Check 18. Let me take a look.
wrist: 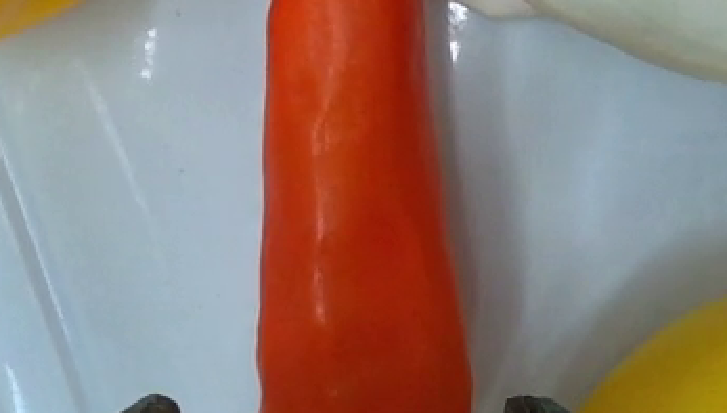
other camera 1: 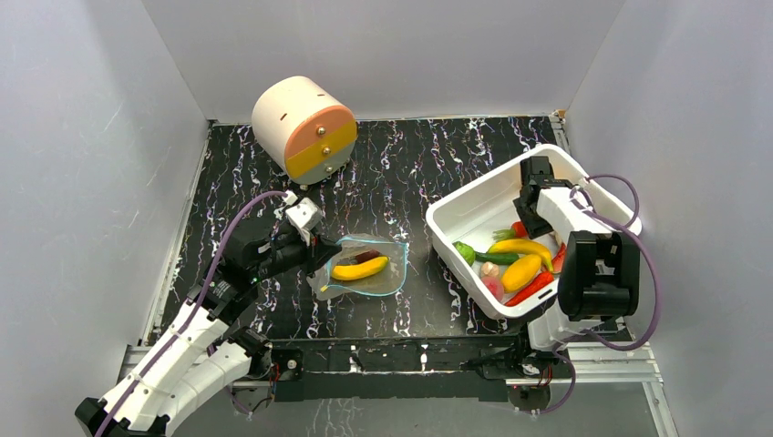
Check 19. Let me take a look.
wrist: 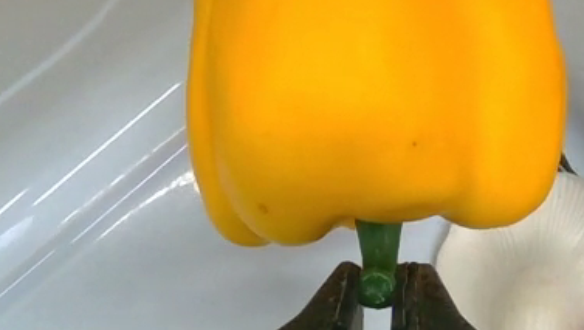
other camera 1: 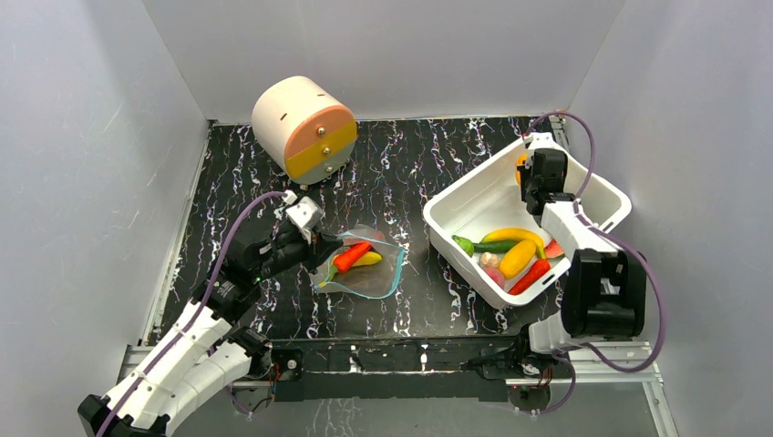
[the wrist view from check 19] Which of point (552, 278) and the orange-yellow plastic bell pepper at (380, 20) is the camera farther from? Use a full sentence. Checking point (552, 278) against the orange-yellow plastic bell pepper at (380, 20), the farther from the camera turns out to be point (552, 278).
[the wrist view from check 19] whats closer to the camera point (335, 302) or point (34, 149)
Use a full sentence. Of point (335, 302) and point (34, 149), the lower depth value goes to point (335, 302).
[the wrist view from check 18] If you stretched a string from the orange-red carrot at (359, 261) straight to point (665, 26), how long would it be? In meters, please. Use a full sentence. The actual distance between the orange-red carrot at (359, 261) and point (665, 26) is close to 0.062 m.
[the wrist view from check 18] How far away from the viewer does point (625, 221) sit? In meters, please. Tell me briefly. From the lens, point (625, 221) is about 0.175 m away.
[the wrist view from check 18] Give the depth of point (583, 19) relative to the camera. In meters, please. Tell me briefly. The z-distance from the camera to point (583, 19) is 0.125 m.
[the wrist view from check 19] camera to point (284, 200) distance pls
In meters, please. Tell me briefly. The distance between the lens and point (284, 200) is 0.114 m.
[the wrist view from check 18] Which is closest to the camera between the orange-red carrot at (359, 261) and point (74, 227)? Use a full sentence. Of the orange-red carrot at (359, 261) and point (74, 227), nearest the camera position is the orange-red carrot at (359, 261).
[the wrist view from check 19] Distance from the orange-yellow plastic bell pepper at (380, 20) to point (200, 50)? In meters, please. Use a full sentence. Measured in 3D, the distance from point (200, 50) to the orange-yellow plastic bell pepper at (380, 20) is 0.036 m.
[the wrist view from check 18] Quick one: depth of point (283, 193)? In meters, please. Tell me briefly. The distance between the lens and point (283, 193) is 0.157 m.
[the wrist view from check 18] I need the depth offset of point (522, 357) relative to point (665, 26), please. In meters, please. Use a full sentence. From the viewpoint, point (522, 357) is farther than point (665, 26) by approximately 0.065 m.
